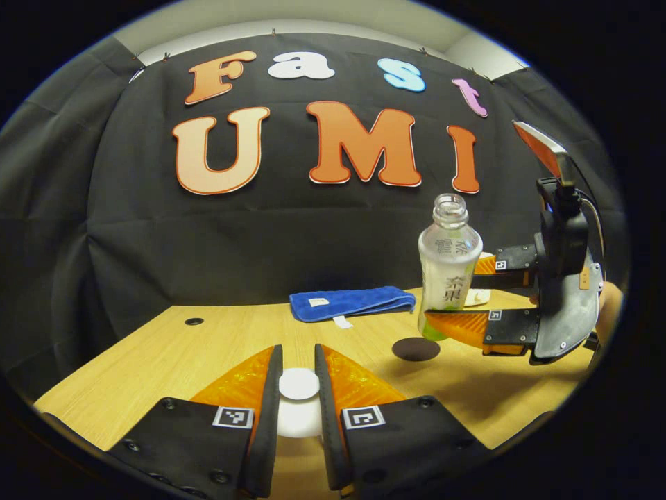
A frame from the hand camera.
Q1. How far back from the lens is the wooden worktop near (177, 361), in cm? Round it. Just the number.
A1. 28

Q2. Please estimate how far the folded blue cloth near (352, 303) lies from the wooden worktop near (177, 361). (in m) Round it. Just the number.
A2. 0.45

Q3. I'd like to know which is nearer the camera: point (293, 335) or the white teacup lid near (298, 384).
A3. white teacup lid near (298, 384)

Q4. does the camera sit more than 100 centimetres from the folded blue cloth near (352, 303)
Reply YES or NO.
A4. NO

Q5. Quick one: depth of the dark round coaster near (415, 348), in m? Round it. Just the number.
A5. 0.36

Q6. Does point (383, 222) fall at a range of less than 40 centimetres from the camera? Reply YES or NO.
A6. NO

